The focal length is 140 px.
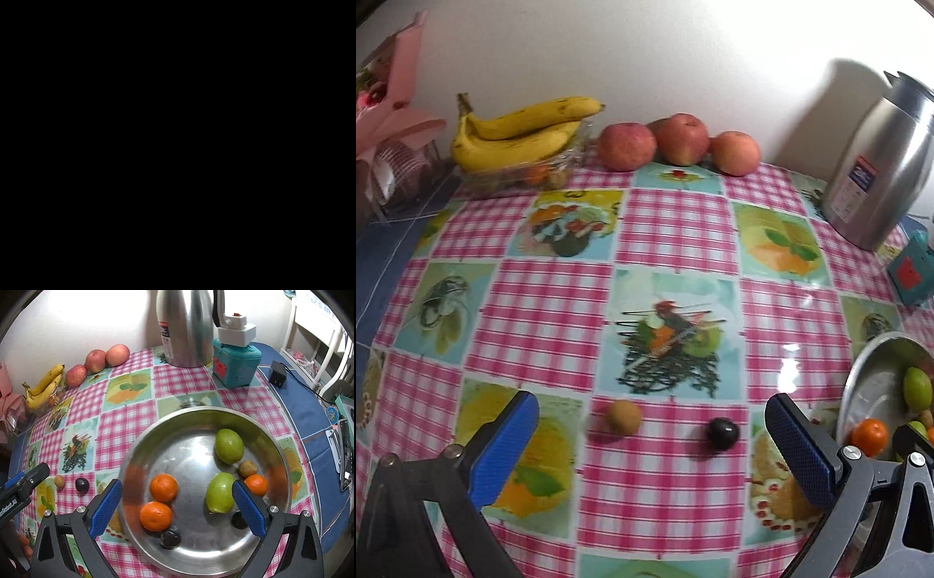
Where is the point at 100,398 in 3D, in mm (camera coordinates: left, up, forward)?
(184, 106, 277)

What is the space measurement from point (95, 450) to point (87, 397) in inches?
6.72

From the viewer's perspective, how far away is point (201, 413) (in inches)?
7.65

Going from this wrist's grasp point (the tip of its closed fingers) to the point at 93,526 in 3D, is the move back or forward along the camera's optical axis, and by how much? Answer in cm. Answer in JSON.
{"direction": "back", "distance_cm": 7.4}

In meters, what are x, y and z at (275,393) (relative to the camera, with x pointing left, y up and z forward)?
(-0.227, 0.112, 0.235)

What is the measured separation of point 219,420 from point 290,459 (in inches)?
5.87

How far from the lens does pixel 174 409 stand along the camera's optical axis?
23.7 cm

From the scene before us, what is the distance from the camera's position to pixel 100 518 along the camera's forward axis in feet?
0.22

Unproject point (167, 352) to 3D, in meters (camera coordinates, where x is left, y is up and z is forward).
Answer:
(0.022, 0.216, 0.274)

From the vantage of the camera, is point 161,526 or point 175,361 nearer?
point 161,526

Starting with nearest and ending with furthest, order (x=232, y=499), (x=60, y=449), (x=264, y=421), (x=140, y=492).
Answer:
(x=232, y=499), (x=140, y=492), (x=264, y=421), (x=60, y=449)

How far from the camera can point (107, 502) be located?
0.08m

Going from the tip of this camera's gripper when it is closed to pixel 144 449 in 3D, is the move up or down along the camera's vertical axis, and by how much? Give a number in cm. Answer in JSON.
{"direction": "up", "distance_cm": 2.7}

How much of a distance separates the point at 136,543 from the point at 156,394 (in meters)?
0.26

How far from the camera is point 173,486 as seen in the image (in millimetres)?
158

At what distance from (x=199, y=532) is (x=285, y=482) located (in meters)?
0.14

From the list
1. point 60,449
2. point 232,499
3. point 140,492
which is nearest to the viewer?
point 232,499

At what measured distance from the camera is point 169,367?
0.30 metres

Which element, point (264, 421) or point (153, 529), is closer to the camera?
point (153, 529)

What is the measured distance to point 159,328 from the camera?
1.003ft

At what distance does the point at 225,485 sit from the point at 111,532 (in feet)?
0.60

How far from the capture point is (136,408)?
0.25m

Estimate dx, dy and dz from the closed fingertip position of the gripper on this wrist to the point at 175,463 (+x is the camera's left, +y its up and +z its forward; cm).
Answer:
(0.3, 0.6, 6.9)

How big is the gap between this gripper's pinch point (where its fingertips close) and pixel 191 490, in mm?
61

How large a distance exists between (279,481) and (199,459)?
127mm

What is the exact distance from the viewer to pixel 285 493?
0.425 ft

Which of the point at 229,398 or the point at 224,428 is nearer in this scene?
the point at 224,428
